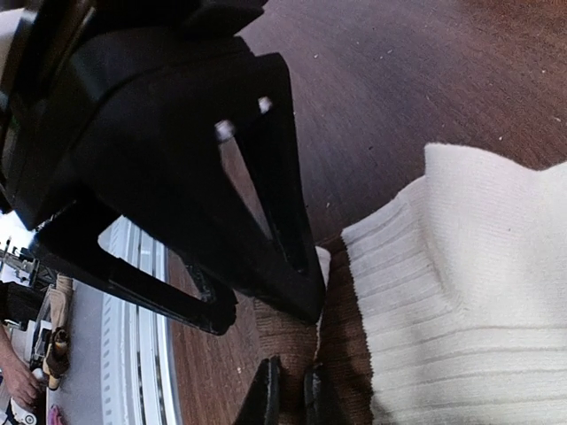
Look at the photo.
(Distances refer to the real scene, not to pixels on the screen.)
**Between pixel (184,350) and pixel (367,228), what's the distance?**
4.7 inches

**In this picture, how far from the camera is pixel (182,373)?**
5.6 inches

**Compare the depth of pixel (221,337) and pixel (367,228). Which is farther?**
pixel (221,337)

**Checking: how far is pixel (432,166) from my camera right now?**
3.4 inches

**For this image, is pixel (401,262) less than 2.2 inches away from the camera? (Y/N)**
N

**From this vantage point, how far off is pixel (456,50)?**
4.1 inches

